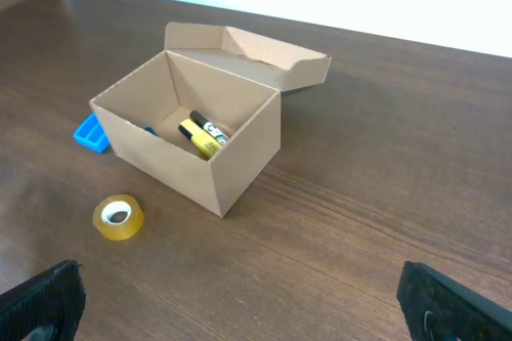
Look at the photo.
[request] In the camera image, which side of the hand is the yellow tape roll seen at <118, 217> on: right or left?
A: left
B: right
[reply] A
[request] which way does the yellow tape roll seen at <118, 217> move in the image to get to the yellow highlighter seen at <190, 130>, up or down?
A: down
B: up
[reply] B
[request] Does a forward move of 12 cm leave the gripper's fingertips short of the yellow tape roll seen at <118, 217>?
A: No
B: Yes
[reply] B
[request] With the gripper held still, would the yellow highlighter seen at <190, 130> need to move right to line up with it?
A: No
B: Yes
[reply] B
